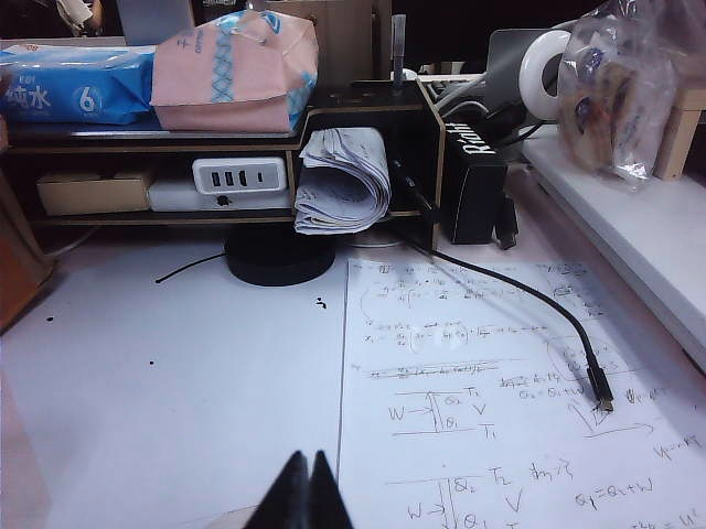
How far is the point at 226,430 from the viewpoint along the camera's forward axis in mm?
295

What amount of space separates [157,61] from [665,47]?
1.333 feet

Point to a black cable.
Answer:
[536, 293]

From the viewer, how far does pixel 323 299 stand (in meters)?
0.41

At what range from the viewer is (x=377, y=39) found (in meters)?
0.58

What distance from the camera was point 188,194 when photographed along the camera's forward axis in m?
0.45

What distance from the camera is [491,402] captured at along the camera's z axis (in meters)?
0.31

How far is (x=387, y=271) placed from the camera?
0.45m

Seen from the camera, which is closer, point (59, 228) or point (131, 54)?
point (131, 54)

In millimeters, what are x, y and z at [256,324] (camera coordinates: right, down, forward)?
(-78, 47, 382)

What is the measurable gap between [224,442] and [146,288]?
0.20m

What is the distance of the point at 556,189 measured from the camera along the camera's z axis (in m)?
0.51

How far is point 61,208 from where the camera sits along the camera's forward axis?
0.45m

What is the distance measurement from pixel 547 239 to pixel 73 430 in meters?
0.42

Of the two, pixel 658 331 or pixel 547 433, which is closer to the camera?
pixel 547 433

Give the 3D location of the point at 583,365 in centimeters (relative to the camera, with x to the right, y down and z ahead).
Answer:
(15.1, 6.9, 34.0)

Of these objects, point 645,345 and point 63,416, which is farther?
point 645,345

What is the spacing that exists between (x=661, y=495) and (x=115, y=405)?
1.024 ft

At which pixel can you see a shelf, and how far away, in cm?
(166,144), 41.2 cm

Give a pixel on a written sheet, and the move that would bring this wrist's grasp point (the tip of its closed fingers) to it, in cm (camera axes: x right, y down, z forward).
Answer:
(496, 386), offset (9.7, 4.2, 22.7)
